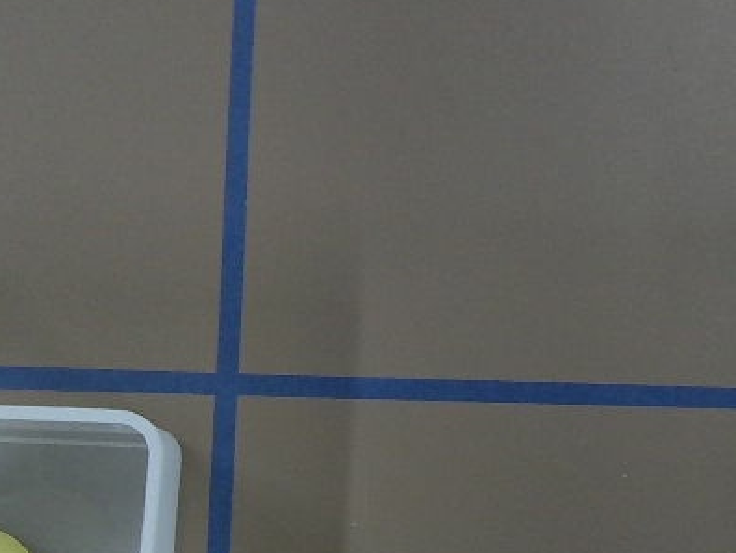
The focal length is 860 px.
Prompt: What's the distance to the spot at (651, 420) from the camera position in m? No need to be exact.
Response: 0.39 m

Prompt: I need the actual distance from the spot at (514, 424) to the spot at (406, 258), not the on-screen one. Answer in m. No need to be exact.
Response: 0.09 m

Prompt: From this vantage point, how far off is the spot at (662, 321) in m? No need to be exact.
Response: 0.40 m

Prompt: How much distance lies between the spot at (662, 321) and the spot at (651, 420), point to point in m? No need to be exact.
Response: 0.05 m

